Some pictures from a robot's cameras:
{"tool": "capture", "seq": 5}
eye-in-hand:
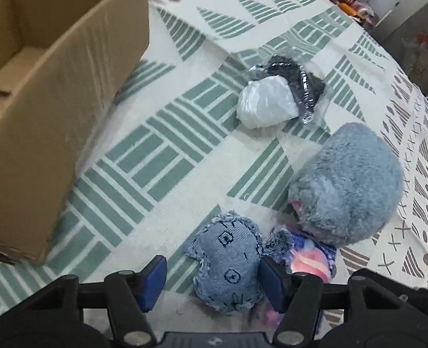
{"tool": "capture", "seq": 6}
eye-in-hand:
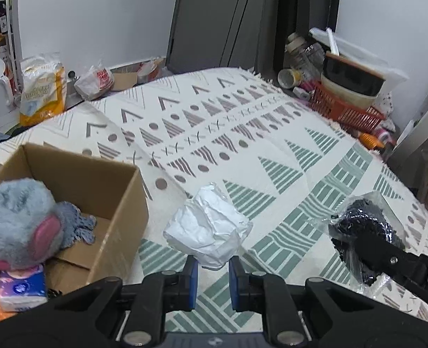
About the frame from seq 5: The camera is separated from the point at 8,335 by 4cm.
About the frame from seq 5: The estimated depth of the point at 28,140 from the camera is 9cm.
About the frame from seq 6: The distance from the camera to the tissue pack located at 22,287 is 17cm.
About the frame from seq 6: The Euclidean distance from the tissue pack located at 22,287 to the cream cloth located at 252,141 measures 40cm.
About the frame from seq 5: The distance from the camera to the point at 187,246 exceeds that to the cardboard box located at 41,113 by 7cm.
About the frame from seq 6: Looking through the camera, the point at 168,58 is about 159cm away.
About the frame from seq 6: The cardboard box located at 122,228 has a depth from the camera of 20cm.
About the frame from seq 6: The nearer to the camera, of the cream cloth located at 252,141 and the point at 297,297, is the point at 297,297.
